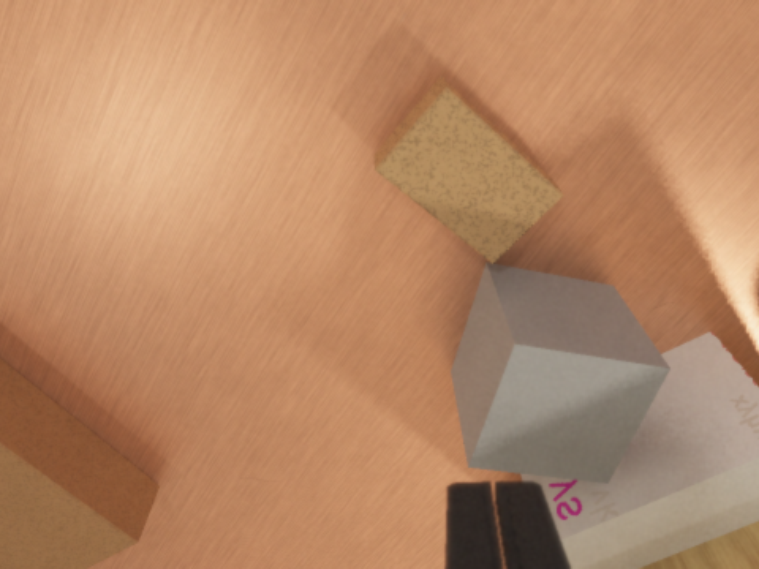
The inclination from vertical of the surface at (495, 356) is 0°.
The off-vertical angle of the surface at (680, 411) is 0°.
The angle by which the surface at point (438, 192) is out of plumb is 90°.
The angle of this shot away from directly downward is 30°.
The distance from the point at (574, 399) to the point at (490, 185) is 0.075 meters.
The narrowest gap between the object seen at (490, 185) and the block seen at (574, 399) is 0.008 meters.
